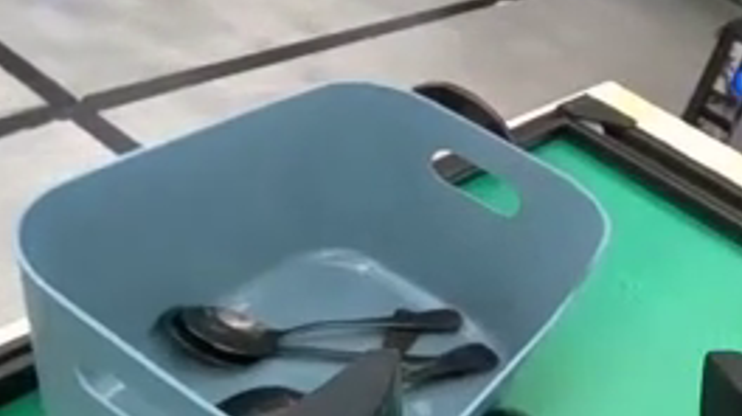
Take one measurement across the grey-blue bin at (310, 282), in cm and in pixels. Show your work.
Real size ≈ 27.4 cm
Edge pixels: (35, 348), (600, 251)
Size in pixels = √((600 − 35)² + (348 − 251)²) = 573 px
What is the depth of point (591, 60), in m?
3.329
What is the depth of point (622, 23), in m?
3.795
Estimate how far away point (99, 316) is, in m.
0.421
